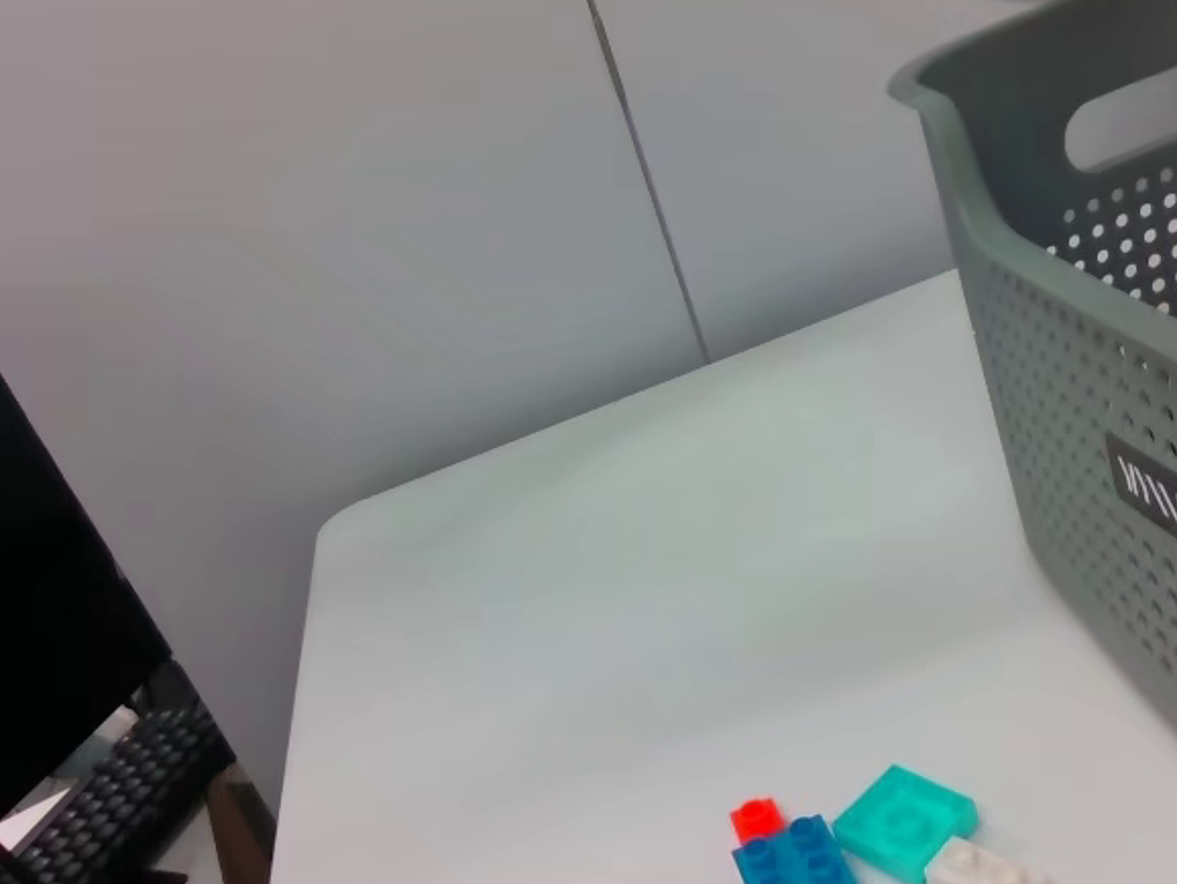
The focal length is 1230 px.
i wonder if the green block located at (905, 817) is wider than 60 mm
Write 1 for yes and 0 for no.
Answer: 0
How far is the blue block located at (797, 872) from where the picture was taken?
Answer: about 387 mm
